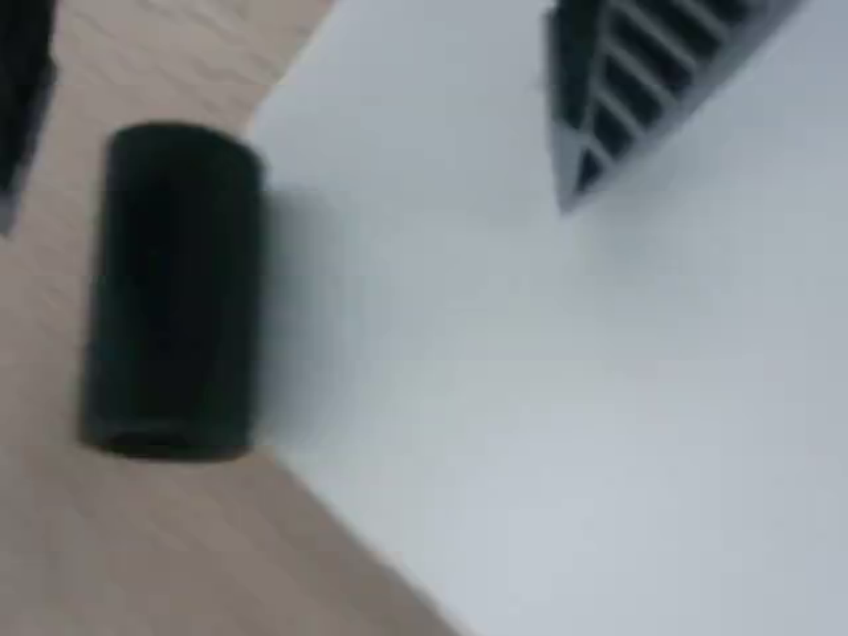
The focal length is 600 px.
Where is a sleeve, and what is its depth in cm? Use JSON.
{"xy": [172, 290], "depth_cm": 10.5}
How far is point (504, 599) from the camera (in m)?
0.11
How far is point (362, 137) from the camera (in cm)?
12.3
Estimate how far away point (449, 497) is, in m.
0.11
